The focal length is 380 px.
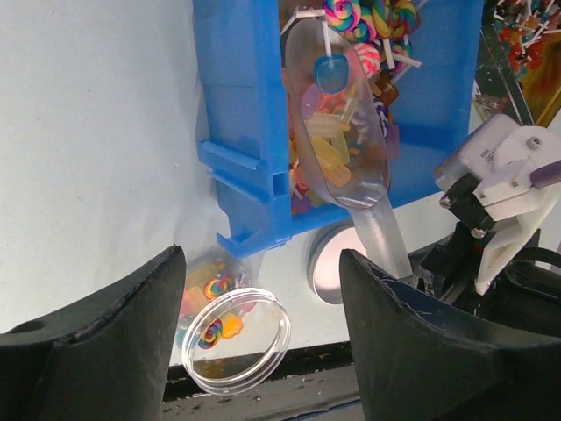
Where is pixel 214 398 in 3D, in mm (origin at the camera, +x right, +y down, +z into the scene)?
(-63, 178, 351)

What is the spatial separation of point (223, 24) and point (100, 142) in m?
0.11

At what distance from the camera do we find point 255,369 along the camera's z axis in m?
0.30

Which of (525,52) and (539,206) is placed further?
(525,52)

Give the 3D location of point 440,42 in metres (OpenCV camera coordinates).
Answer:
(0.101, -0.107, 0.243)

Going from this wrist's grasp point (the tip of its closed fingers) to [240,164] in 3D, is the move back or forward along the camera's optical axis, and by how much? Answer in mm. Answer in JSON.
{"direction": "forward", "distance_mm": 50}

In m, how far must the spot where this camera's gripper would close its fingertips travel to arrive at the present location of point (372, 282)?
0.06

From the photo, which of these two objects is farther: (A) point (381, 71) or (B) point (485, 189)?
(A) point (381, 71)

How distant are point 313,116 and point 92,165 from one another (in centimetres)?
14.5

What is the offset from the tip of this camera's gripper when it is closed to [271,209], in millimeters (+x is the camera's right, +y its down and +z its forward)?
(4, -19, 40)

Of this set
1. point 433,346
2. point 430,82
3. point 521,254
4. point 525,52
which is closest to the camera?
point 433,346

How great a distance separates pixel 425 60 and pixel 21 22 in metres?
0.24

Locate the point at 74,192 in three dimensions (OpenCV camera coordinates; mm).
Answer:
(-135, -12, 239)

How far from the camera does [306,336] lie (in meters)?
0.40

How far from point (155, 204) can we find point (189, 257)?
0.05 m

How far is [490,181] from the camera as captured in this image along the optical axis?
0.516 feet

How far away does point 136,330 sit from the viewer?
0.301 ft

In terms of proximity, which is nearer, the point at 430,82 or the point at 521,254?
the point at 521,254

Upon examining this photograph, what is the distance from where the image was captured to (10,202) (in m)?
0.22

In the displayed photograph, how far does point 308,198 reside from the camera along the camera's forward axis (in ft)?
0.95

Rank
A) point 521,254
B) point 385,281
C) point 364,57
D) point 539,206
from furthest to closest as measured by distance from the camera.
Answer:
point 364,57 → point 521,254 → point 539,206 → point 385,281

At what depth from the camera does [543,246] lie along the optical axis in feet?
2.06

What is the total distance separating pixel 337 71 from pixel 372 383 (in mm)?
172

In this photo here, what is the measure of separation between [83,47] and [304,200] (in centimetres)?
17.7

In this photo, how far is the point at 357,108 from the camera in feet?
0.76

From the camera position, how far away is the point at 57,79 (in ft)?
0.71

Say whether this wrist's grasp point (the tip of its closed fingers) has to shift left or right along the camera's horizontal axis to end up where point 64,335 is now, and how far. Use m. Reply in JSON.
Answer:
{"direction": "left", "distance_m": 0.030}
